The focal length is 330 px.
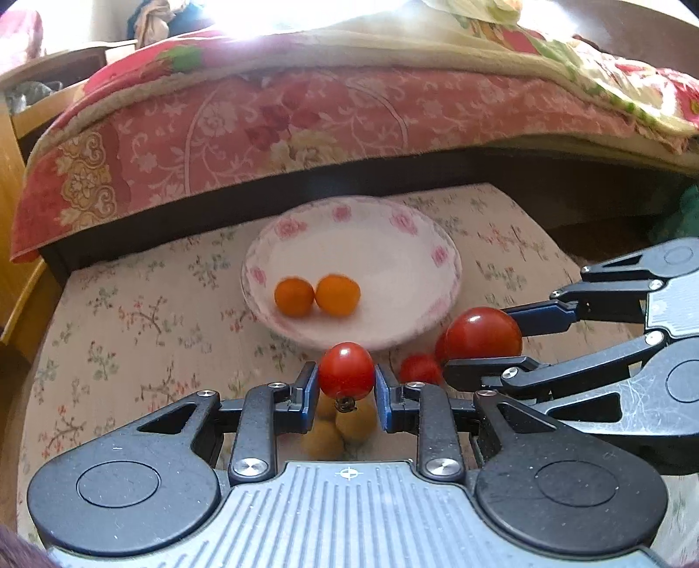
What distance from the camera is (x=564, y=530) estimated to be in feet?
0.113

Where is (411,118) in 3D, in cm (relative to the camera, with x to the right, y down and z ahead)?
(7.2, -20.2, 33.0)

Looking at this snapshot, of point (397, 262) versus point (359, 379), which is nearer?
point (359, 379)

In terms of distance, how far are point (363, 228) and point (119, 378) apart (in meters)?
0.268

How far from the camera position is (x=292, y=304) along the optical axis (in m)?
0.245

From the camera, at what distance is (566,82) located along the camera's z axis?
34.6cm

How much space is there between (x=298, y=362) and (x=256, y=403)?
14.7 cm

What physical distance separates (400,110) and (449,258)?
188mm

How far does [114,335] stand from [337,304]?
0.214 m

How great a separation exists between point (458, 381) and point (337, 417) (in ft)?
0.248

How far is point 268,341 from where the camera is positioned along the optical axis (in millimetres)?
252

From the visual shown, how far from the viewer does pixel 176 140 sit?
28.4 centimetres

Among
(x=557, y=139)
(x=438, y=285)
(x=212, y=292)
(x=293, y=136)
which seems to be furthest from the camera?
(x=557, y=139)

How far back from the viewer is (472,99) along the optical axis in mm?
327

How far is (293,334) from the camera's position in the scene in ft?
0.718

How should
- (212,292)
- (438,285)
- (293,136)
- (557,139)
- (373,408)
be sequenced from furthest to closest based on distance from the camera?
(557,139) → (293,136) → (212,292) → (438,285) → (373,408)

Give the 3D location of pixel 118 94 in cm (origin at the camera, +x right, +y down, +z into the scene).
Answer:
(-24.2, -21.2, 23.1)

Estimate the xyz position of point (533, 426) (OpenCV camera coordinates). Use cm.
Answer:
(4.9, 3.5, 7.3)

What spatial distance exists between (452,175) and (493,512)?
41.0 cm

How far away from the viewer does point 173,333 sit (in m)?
0.255

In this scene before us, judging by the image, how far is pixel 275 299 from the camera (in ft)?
0.810

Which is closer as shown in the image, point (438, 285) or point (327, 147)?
point (438, 285)

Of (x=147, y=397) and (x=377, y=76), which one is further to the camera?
(x=377, y=76)
